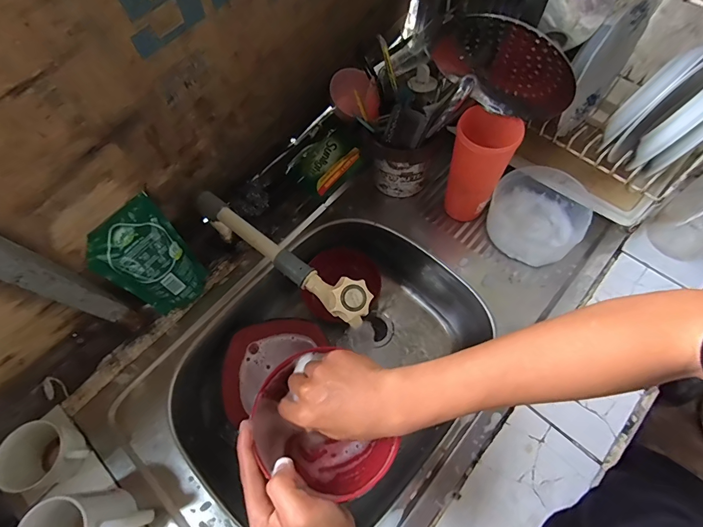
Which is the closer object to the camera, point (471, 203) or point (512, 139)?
point (512, 139)

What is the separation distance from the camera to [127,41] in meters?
0.365

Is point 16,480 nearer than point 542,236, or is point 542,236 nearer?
point 16,480

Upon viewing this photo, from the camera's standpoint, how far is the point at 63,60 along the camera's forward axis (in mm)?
333

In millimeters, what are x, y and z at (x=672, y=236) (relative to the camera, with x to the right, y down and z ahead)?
(508, -43, 590)

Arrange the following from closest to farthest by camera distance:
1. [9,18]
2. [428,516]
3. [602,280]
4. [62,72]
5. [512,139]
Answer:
[9,18], [62,72], [428,516], [512,139], [602,280]

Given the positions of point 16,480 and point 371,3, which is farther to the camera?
point 371,3

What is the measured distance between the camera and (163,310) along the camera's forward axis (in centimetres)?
59.3

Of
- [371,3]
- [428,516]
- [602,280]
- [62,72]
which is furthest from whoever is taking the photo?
[371,3]

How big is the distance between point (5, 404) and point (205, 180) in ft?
1.457

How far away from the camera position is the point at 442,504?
46.2 centimetres

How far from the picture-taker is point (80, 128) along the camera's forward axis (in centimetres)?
37.9

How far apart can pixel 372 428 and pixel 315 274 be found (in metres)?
0.226

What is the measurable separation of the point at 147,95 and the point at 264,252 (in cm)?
22.5

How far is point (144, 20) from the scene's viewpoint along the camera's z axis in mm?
366

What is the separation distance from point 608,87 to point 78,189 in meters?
0.872

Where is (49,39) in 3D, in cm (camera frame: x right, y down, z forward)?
(-25.6, -19.0, 31.6)

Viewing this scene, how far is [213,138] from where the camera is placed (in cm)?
53.5

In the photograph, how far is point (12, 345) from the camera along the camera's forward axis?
491 mm

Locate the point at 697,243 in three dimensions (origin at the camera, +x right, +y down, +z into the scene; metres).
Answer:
(0.533, -0.031, 0.573)

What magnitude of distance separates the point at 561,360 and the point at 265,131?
21.22 inches

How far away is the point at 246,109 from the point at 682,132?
24.49 inches

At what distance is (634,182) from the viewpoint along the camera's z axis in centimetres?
57.3
